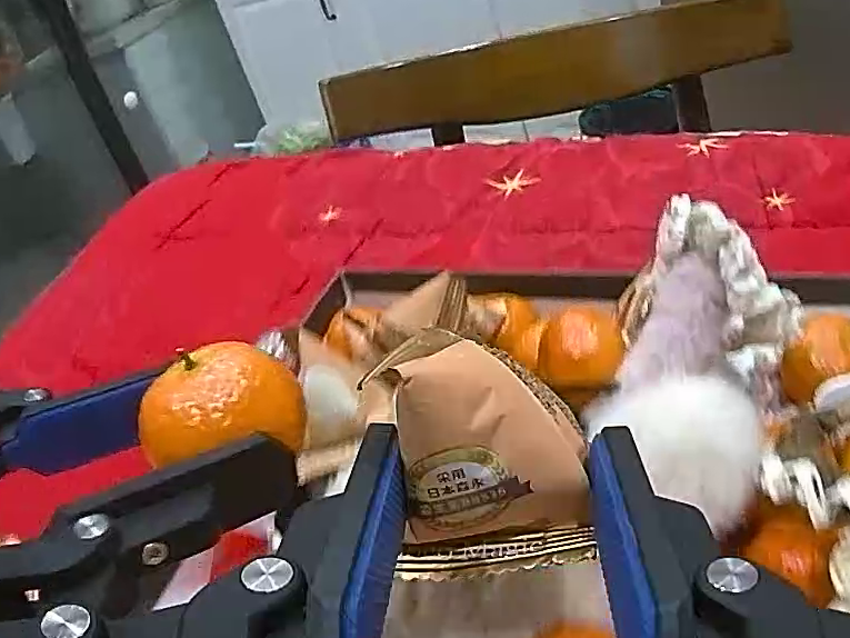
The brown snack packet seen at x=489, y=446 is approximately 1.2 inches in width.
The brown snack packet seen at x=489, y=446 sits 4.6 inches from the camera.
